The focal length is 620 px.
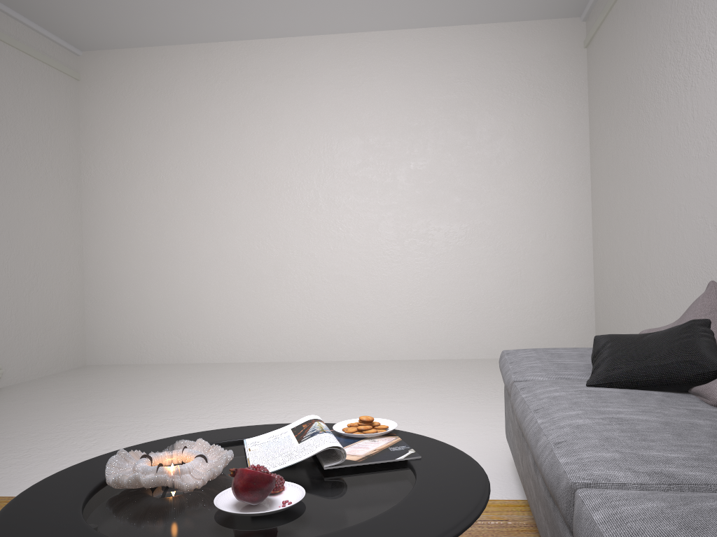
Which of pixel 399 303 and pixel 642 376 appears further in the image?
pixel 399 303

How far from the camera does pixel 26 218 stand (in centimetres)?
550

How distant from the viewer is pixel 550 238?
589 cm

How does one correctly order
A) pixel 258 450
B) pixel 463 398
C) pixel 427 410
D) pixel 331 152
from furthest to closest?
1. pixel 331 152
2. pixel 463 398
3. pixel 427 410
4. pixel 258 450

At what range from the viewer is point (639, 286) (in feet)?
14.7

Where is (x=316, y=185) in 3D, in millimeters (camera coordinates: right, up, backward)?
(-662, 824, -6108)

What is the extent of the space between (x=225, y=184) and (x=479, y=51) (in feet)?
9.21

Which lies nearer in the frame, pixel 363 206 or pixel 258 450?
pixel 258 450

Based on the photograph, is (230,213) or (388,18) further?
(230,213)

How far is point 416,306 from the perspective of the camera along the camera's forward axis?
19.7 ft

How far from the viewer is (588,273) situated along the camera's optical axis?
5852 mm

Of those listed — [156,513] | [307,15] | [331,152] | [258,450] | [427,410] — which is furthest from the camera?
[331,152]

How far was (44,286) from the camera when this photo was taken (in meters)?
5.72

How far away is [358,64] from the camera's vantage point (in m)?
6.07

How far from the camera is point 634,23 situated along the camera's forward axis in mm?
4401

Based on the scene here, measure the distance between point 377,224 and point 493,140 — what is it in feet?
4.49

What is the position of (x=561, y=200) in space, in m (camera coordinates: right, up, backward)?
(1.68, 0.65, -5.88)

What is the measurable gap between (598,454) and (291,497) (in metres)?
0.69

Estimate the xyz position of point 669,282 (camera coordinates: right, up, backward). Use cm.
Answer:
(179, -9, -387)

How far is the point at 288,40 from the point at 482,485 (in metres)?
5.74

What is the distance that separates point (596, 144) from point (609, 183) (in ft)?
1.90

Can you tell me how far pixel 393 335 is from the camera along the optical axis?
19.8ft

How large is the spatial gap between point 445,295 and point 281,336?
5.49 ft
